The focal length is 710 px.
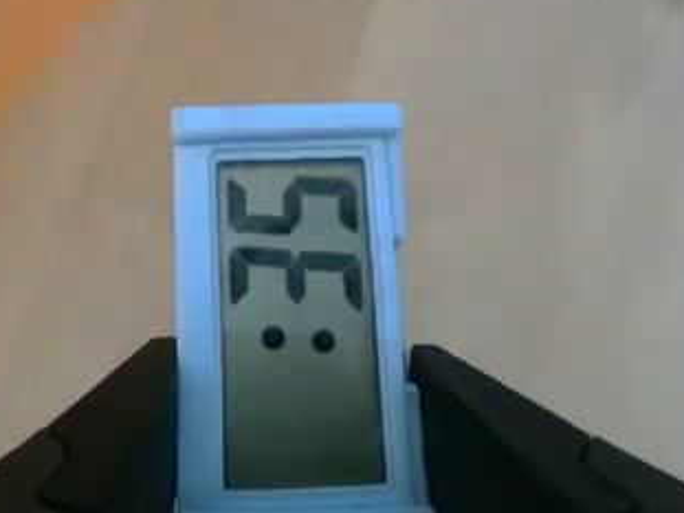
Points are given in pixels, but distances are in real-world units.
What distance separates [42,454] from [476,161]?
0.111m

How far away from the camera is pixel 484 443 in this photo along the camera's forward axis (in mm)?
82

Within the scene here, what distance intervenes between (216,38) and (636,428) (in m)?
0.115

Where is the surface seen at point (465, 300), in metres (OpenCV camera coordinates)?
(0.023, 0.009, 0.146)

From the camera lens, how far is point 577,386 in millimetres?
145

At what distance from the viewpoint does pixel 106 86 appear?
14.6 centimetres

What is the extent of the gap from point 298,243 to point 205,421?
0.029 m

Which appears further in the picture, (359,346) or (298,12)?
(298,12)

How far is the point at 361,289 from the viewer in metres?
0.106

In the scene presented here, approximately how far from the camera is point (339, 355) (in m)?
0.103

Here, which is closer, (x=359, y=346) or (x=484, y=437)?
(x=484, y=437)

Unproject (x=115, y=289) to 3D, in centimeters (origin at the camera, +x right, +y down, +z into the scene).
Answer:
(-4.5, 0.7, 13.7)

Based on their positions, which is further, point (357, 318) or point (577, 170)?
point (577, 170)

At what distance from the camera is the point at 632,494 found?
0.221 feet

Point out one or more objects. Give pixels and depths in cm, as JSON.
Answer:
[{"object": "small white LCD display", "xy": [291, 322], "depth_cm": 10.4}]

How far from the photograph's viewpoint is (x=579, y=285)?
0.150 metres

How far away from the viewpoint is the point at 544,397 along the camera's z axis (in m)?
0.144
